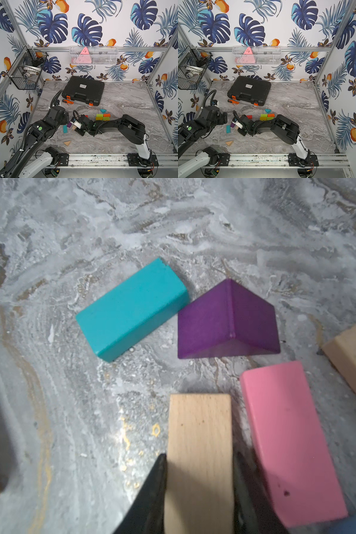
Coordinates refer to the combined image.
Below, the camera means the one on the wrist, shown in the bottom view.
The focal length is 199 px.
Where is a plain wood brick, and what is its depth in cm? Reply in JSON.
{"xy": [199, 421], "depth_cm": 9.0}
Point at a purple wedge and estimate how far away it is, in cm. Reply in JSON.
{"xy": [228, 319], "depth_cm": 9.1}
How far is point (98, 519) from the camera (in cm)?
9.3
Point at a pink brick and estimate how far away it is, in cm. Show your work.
Pixel: (290, 439)
Opposite edges: (257, 455), (324, 435)
Size in pixels = √((324 − 257)² + (455 − 435)²) = 70 px
Real size ≈ 2.9 cm
Distance from the camera = focal length × real size ÷ size in pixels = 199 × 2.9 ÷ 70 = 8.2 cm
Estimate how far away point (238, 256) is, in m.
0.128
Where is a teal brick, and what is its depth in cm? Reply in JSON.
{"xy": [132, 309], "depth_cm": 10.8}
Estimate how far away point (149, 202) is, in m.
0.145
